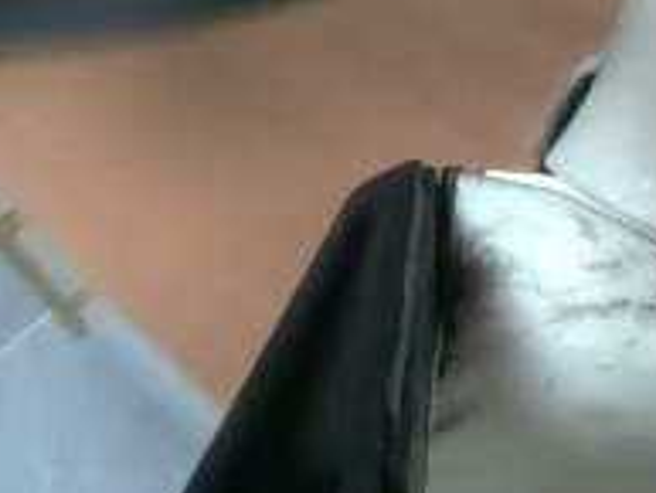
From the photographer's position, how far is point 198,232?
54.5 cm

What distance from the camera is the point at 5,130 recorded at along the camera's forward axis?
1.998 feet

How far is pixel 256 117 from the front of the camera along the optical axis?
22.82 inches

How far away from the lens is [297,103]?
0.579m

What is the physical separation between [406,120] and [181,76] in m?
0.126

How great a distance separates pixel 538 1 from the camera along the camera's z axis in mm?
587

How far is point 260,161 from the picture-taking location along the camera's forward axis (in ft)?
1.846

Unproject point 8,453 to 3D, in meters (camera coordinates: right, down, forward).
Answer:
(-0.382, 0.254, 1.462)

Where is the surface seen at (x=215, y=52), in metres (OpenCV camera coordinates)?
(-0.057, -0.104, 0.612)

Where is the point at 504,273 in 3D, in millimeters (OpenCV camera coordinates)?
(20, 3, 121)

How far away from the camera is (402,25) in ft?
1.956

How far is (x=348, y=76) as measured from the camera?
583 mm

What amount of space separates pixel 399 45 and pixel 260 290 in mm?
159

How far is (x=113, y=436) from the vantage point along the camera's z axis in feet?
4.686
